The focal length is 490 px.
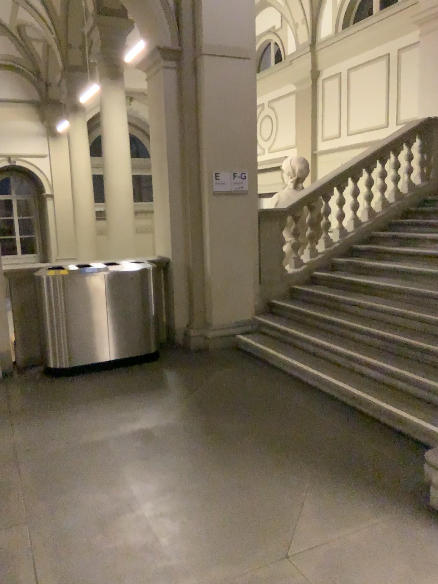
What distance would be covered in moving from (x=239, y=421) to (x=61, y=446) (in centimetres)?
124

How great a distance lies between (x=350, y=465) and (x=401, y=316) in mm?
1992

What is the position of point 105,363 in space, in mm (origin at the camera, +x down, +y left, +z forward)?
(708, 1125, 4914)

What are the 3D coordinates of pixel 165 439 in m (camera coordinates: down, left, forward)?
(0.99, 0.36, 3.34)

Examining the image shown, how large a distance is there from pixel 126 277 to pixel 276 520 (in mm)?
2985

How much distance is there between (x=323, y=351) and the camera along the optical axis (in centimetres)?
464

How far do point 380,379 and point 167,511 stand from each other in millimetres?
2067

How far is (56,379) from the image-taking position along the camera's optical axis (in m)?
4.59

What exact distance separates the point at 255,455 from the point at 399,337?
1.82m

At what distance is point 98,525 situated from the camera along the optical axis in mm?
2453

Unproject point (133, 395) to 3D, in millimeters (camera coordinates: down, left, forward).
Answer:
(869, 718, 4152)

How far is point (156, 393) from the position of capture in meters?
4.20

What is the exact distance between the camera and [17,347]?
16.4ft

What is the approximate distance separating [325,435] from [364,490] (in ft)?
2.19

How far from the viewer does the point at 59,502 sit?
2.66 meters

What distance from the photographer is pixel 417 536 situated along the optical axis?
91.1 inches

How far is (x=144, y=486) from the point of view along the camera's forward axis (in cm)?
279

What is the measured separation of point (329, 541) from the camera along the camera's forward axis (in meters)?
2.29
